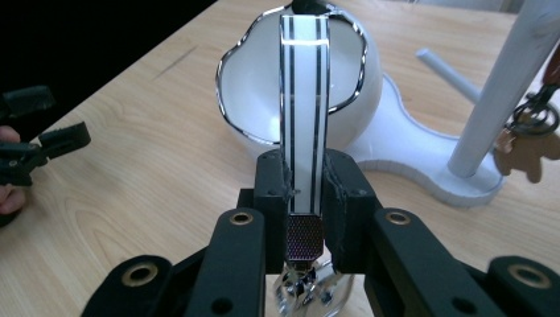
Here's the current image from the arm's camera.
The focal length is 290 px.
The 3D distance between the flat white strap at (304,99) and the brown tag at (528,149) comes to 18 cm.
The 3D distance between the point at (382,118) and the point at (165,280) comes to 25 cm.
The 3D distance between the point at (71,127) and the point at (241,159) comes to 16 cm.
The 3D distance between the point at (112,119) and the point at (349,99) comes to 33 cm.
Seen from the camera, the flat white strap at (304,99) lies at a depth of 9 cm.
